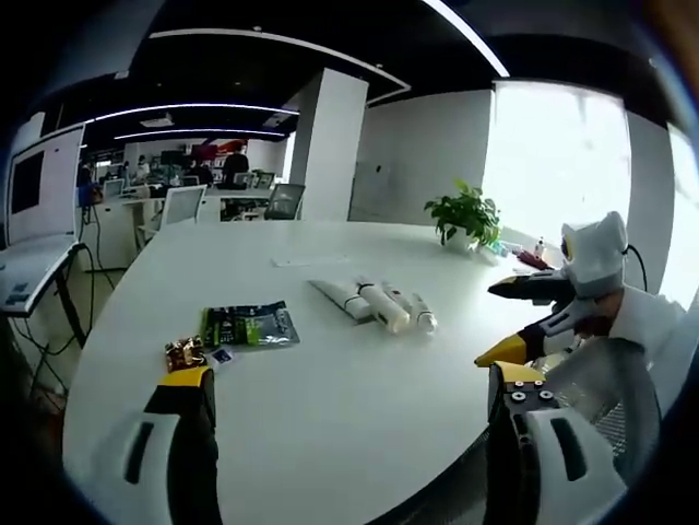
what is distance of the spot at pixel (329, 195) to the camera
[cm] Answer in JSON.
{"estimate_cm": 313}
What's the range from the camera to the spot at pixel (230, 142) (cm)? Answer in JSON.
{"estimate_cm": 465}
does the camera sit more than 200 cm from the spot at pixel (341, 153)
Answer in JSON.
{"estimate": true}
Give the depth of the spot at pixel (475, 228) relative to the camera. [cm] Answer in JSON.
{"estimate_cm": 97}
camera to the spot at pixel (421, 171) distance pls
[cm] Answer in JSON.
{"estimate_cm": 308}
Please report the distance between the lens and the spot at pixel (204, 175). [cm] Answer in JSON.
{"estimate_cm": 322}
Estimate the distance from the camera to the spot at pixel (187, 375). [cm] Answer in JSON.
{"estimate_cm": 8}
Find the distance between the spot at pixel (204, 175) and the spot at pixel (475, 228). [cm] Answer in JSON.
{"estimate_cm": 413}
